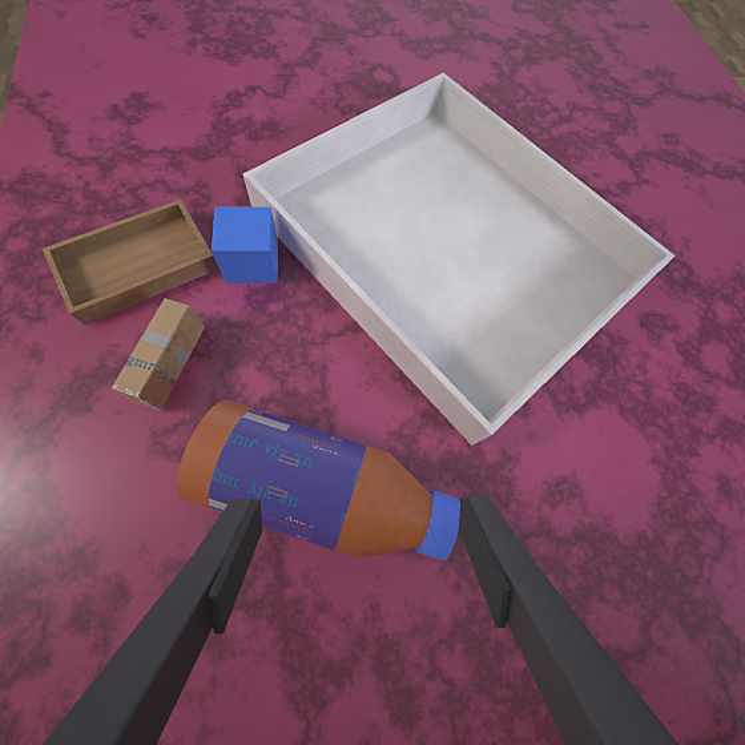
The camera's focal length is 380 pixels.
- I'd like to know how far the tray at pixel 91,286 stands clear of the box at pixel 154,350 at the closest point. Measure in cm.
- roughly 2.5 centimeters
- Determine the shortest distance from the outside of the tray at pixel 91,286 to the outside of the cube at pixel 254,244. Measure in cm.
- roughly 0.5 centimeters
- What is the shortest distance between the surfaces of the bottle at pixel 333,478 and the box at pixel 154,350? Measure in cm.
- roughly 4.4 centimeters
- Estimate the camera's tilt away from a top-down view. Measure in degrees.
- roughly 22 deg
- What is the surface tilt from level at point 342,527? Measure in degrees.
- roughly 35 deg
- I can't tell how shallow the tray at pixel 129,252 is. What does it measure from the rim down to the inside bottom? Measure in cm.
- roughly 1.1 centimeters
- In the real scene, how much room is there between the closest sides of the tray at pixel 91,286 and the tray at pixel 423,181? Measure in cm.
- roughly 4.2 centimeters
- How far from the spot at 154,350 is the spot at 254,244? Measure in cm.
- roughly 8.4 centimeters
